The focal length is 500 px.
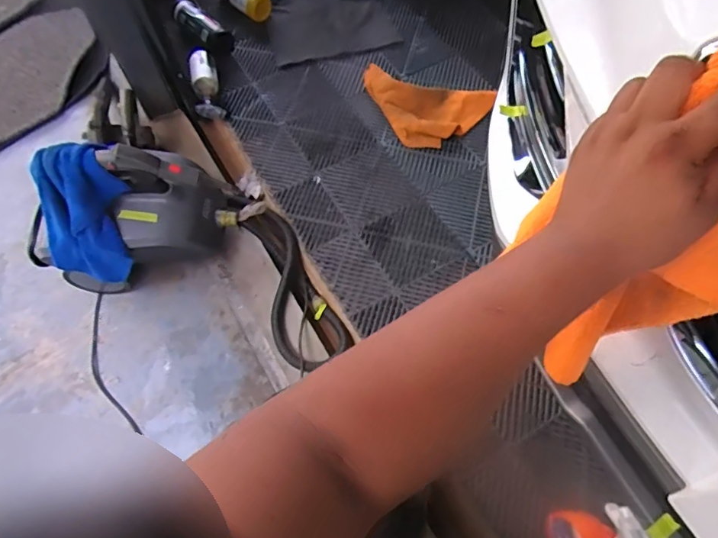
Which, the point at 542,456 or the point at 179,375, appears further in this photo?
the point at 179,375

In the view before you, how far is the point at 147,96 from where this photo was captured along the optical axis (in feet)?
4.865

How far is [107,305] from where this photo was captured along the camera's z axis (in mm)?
1189

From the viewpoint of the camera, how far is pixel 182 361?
1.112 meters

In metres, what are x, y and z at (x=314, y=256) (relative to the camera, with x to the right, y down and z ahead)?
(-0.108, -0.030, 1.212)

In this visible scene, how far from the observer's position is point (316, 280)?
3.911 feet

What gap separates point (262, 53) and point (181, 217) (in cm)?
77.0

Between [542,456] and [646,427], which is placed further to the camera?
[542,456]

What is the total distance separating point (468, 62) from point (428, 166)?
0.452 meters

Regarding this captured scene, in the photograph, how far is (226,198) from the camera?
3.828ft

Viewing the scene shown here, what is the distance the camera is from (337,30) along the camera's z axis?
1.578 m

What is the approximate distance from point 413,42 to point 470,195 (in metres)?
0.594

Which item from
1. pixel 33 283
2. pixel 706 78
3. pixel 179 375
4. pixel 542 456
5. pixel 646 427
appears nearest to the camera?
pixel 706 78

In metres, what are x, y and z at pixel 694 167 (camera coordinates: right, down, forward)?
(0.203, -0.061, 0.303)

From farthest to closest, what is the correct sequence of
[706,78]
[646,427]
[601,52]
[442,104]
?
1. [442,104]
2. [646,427]
3. [601,52]
4. [706,78]

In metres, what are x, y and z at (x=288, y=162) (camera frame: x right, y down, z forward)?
(-0.192, -0.286, 1.349)

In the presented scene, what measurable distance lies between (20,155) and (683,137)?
5.235ft

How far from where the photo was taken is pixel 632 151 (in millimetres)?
319

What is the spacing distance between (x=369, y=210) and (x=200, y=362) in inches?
21.33

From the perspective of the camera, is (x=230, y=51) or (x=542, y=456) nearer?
(x=542, y=456)

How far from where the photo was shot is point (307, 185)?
1.306 metres

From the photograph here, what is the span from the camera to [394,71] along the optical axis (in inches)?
59.98

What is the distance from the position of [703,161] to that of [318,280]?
94.0 cm
